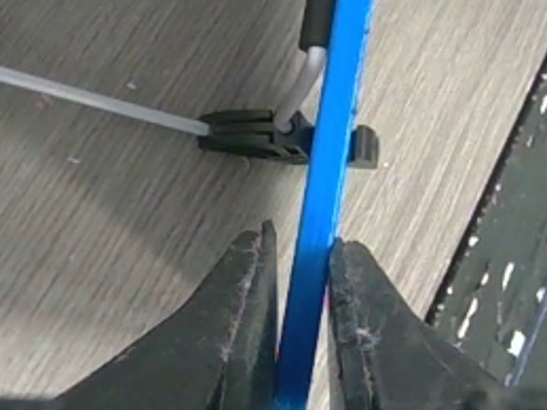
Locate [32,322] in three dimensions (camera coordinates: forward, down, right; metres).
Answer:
(0.308, 0.038, -0.079)

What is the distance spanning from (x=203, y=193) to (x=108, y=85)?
0.05 metres

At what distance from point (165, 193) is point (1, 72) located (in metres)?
0.07

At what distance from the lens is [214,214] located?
35.0 centimetres

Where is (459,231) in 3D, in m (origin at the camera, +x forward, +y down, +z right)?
(0.426, 0.012, 0.087)

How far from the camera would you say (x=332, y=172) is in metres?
0.14

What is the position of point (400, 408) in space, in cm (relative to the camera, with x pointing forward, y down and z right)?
(7.7, 1.7, 1.1)

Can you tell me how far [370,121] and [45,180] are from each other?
14.9 centimetres

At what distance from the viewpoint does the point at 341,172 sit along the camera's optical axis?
143 mm

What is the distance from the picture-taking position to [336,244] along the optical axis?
0.447ft

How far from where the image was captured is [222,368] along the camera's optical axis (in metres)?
0.09

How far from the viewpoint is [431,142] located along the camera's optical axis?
1.367 feet

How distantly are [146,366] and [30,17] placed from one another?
0.24 m

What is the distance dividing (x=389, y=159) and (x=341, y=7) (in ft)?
0.85

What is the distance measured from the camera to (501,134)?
17.48 inches

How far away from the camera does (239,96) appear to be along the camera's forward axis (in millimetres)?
355

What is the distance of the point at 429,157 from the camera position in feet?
1.36
